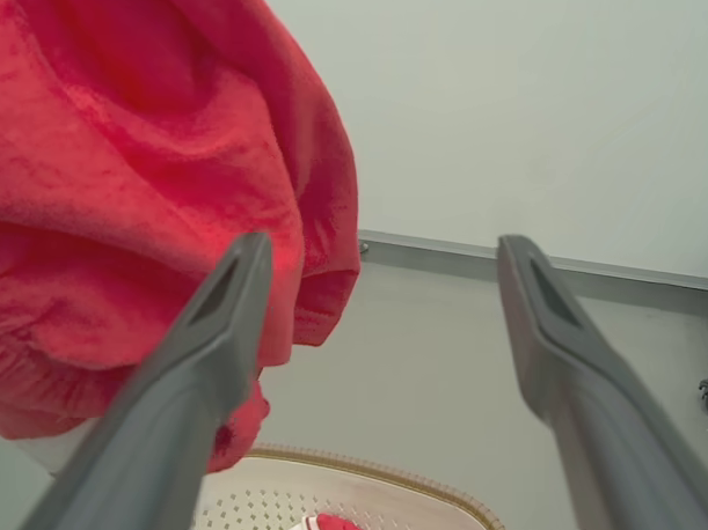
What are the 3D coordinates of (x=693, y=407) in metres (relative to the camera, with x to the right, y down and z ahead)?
(0.415, 0.174, 0.706)

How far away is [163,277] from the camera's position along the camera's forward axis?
0.490ft

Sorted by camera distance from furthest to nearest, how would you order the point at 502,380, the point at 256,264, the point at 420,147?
the point at 420,147 > the point at 502,380 > the point at 256,264

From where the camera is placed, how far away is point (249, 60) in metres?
0.148

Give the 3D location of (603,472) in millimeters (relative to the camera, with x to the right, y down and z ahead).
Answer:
(29, 24, 69)

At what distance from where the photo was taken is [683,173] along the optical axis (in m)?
0.723

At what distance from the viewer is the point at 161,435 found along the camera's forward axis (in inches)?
2.80

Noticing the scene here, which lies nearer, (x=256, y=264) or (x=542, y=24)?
(x=256, y=264)

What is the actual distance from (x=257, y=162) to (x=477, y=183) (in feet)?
2.378

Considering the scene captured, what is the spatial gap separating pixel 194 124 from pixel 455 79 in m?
0.680

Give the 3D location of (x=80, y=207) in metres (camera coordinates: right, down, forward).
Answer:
(-0.062, -0.013, 0.130)

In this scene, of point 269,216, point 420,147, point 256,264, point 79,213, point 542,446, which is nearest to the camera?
point 256,264

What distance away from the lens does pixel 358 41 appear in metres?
0.788

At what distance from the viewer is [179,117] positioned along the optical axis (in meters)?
0.148

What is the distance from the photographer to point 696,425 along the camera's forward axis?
2.243 feet

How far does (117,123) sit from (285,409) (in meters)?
0.658

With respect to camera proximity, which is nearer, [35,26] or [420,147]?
[35,26]

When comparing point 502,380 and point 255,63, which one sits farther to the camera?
point 502,380

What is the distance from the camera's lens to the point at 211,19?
13.8 cm

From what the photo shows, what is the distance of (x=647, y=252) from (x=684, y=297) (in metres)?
0.129

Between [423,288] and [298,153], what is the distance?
2.594ft

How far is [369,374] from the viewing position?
0.800 meters

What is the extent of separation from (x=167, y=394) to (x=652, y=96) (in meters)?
0.763
